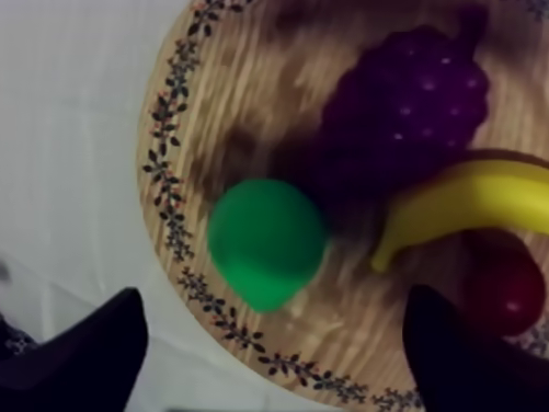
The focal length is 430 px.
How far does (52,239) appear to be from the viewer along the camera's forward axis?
34.8 centimetres

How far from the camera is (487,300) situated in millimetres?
187

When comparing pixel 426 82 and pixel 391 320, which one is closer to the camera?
pixel 426 82

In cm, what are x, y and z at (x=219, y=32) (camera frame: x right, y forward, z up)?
(-3.4, 24.2, 10.5)

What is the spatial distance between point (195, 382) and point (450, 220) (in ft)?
0.789

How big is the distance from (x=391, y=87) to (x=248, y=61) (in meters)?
0.100

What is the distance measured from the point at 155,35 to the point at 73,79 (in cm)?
8.5

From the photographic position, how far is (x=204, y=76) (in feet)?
0.826

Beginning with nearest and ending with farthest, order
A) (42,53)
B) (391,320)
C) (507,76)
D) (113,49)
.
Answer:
(507,76) < (391,320) < (113,49) < (42,53)

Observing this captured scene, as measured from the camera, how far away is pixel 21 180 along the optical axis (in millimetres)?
347

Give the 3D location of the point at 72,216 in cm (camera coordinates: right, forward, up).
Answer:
(-17.0, 33.1, -0.9)

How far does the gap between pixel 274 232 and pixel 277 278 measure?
0.025m

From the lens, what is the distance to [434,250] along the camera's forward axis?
23.2cm

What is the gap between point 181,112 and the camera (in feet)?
0.861

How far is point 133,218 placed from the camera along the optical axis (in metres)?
0.306

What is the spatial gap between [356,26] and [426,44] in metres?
0.060

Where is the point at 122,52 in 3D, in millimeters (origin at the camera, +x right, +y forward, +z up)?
(-110, 277, 110)

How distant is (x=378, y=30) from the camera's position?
0.215m

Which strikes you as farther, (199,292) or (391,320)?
(199,292)

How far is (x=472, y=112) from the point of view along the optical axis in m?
0.170

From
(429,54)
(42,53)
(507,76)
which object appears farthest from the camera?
(42,53)

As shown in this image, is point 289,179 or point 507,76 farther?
point 289,179

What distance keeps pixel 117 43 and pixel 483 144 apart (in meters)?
0.250
